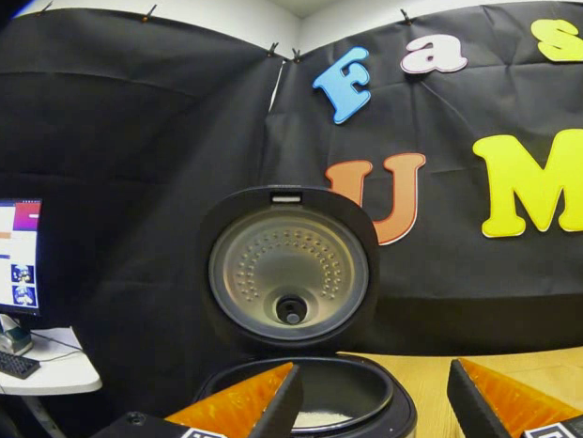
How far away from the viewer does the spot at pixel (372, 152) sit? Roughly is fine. 82 centimeters, roughly.
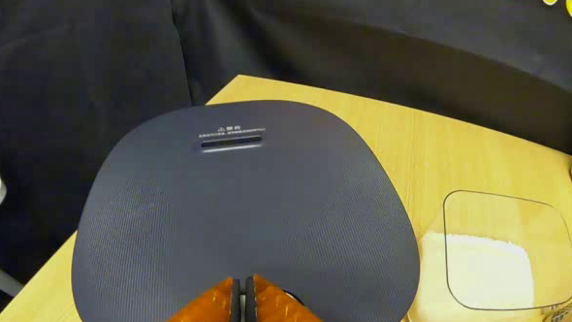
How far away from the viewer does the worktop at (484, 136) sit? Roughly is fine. 55 centimeters, roughly.
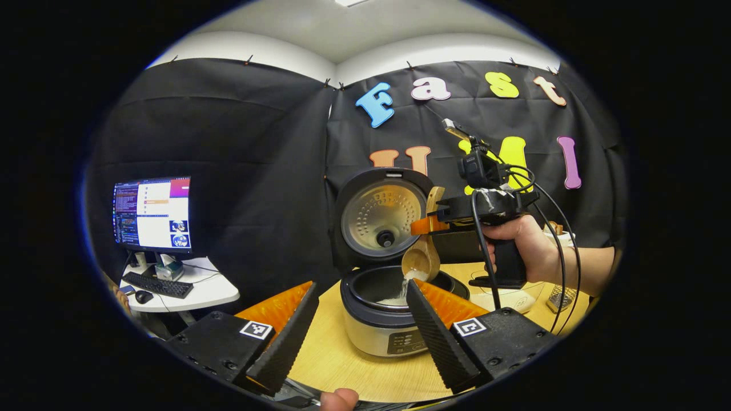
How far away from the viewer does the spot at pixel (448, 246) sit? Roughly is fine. 72 centimeters, roughly.
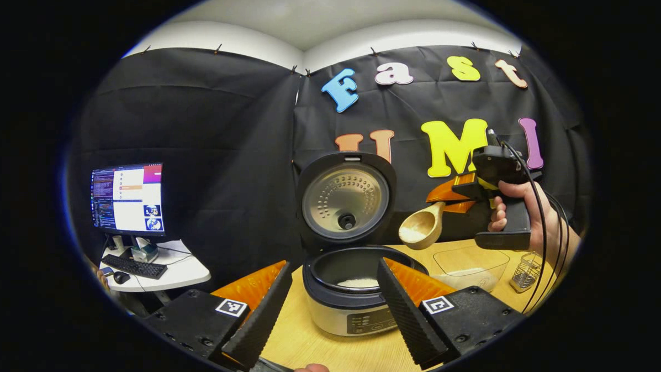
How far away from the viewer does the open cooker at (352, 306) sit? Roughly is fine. 17 centimeters, roughly.
